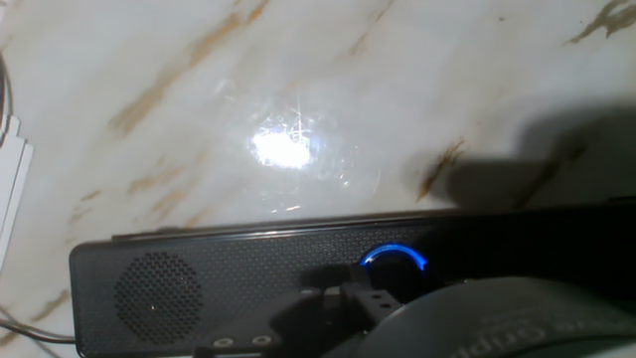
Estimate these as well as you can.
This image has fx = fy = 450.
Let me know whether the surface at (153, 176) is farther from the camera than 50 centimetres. nope
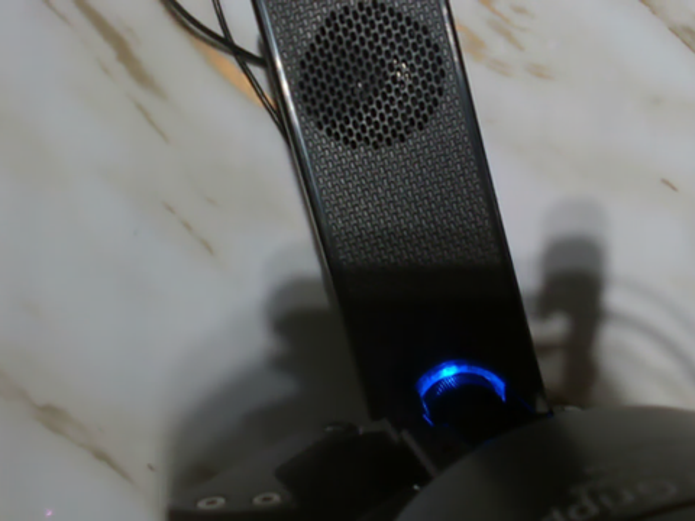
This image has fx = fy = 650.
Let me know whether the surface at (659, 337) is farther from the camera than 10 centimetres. yep
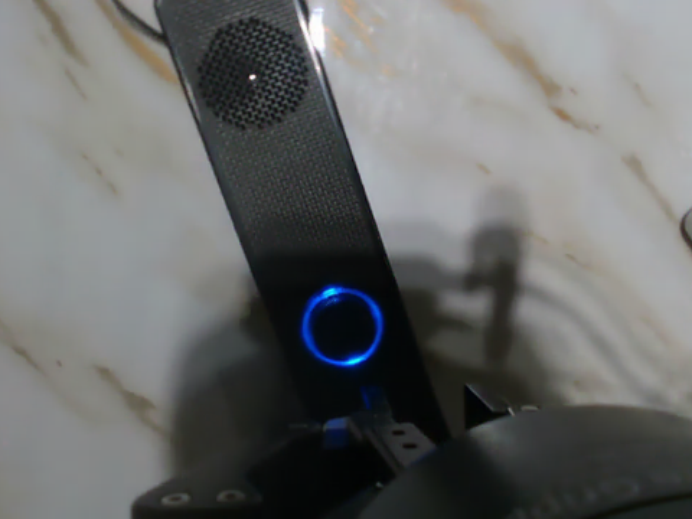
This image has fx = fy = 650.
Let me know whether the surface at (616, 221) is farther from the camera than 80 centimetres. nope
